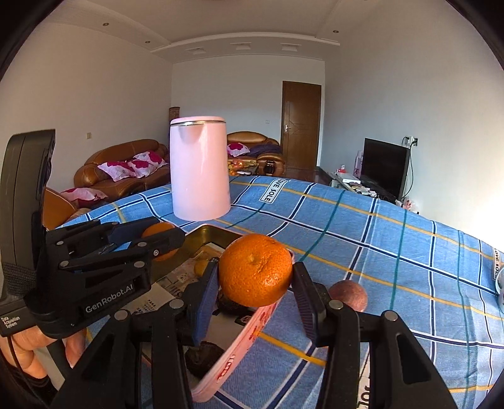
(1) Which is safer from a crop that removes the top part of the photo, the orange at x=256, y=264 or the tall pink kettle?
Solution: the orange
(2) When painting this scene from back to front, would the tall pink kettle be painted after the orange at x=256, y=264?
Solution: no
